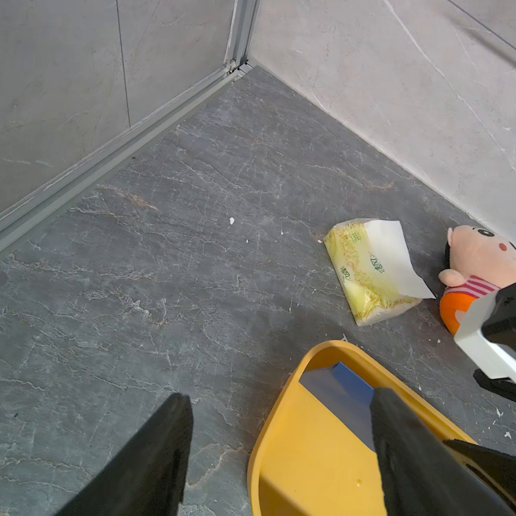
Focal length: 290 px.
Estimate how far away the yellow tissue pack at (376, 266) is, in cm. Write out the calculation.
Real size ≈ 12.7 cm
Endpoints: (357, 219), (397, 314)
Size in pixels = √((397 − 357)² + (314 − 219)²) = 103 px
Depth = focal length × real size ÷ size in pixels = 290 × 12.7 ÷ 103 = 35.8 cm
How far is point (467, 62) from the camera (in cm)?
45.8
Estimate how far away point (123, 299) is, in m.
0.30
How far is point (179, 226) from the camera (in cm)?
35.8
